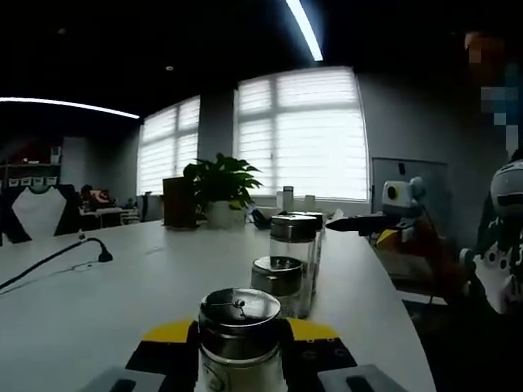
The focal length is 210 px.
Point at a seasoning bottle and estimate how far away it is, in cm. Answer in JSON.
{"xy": [276, 275], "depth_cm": 16.3}
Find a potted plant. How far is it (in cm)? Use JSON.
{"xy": [222, 181], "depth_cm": 97.1}
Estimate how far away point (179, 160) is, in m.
3.297
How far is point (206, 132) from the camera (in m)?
2.909
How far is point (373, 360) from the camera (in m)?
0.140
